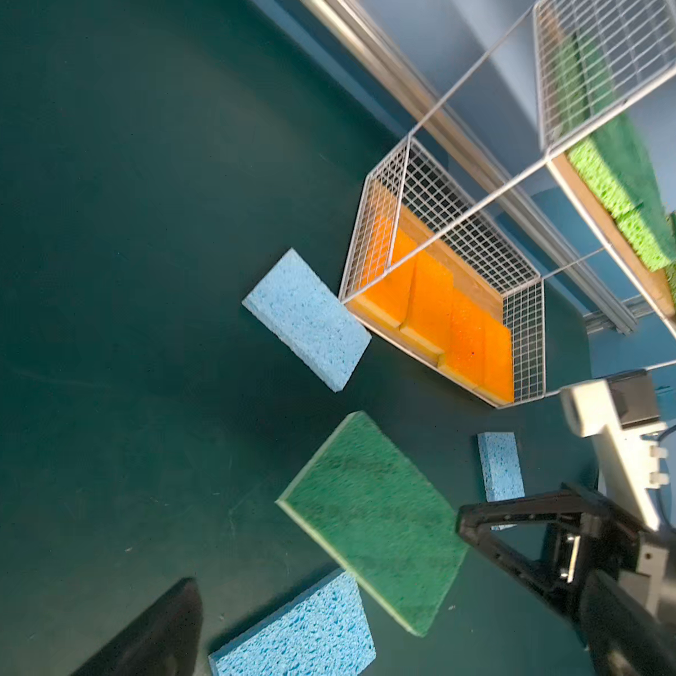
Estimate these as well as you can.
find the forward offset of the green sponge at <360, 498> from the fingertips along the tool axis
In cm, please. 11.5 centimetres.
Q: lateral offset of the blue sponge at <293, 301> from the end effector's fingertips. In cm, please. 9.2 centimetres to the left.
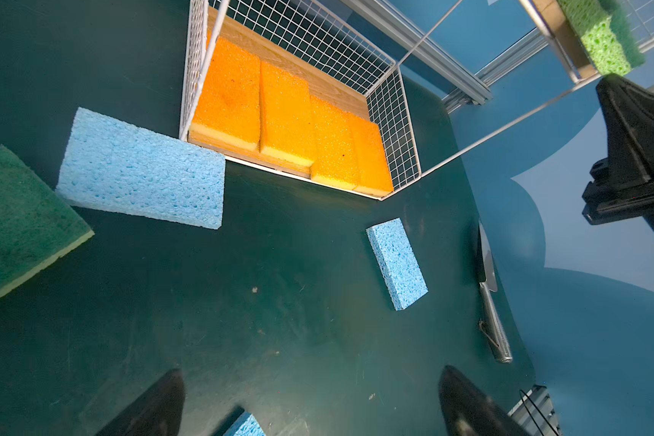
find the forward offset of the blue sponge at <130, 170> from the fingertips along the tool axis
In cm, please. 14.3 centimetres.
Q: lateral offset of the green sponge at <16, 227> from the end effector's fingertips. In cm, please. 18.9 centimetres to the left.
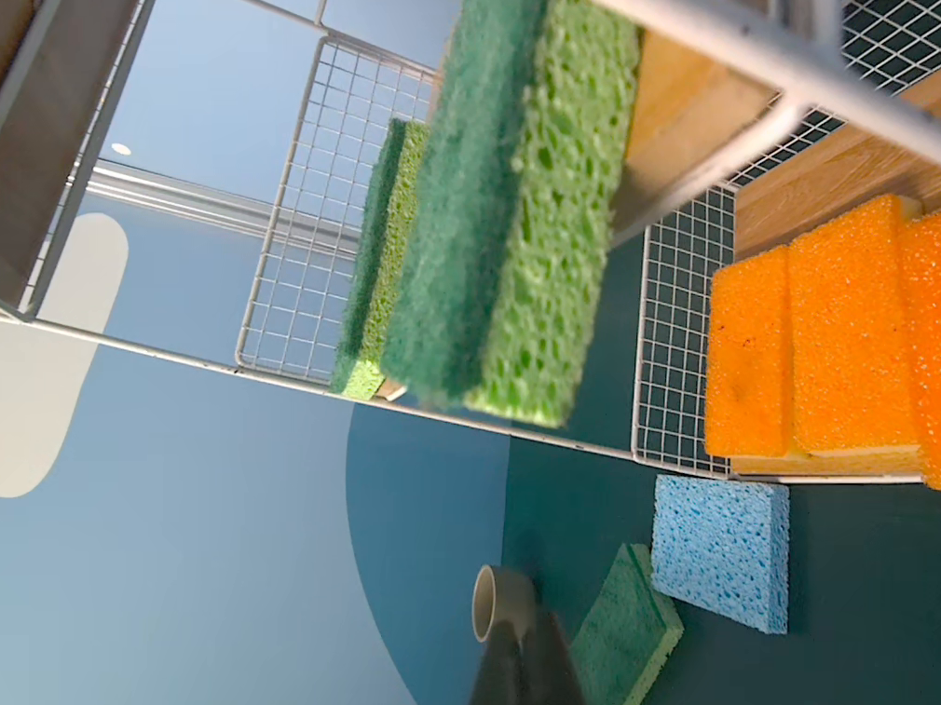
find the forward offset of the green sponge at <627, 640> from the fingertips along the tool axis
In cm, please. 24.8 centimetres.
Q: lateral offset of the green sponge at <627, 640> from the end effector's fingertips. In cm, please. 8.7 centimetres to the right.
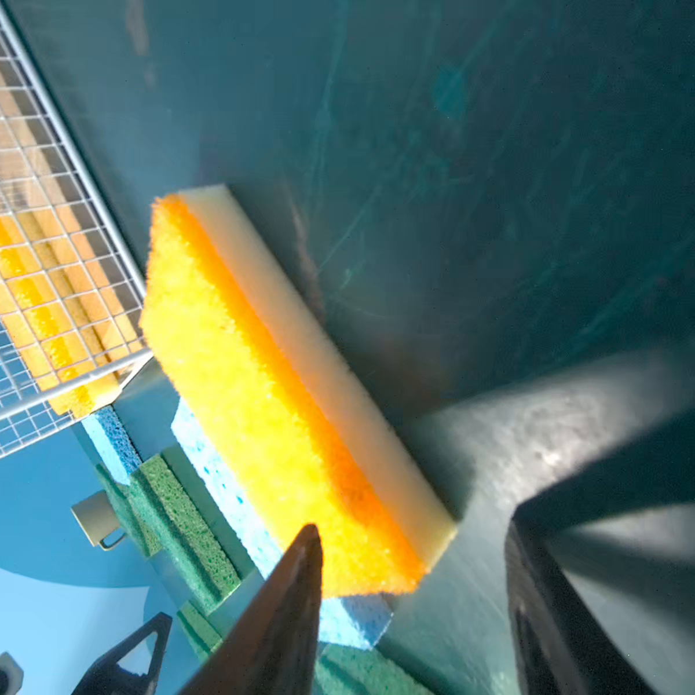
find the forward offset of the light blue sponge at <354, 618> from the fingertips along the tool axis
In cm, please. 2.1 centimetres.
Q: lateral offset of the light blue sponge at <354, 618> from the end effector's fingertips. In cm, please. 1.9 centimetres to the left.
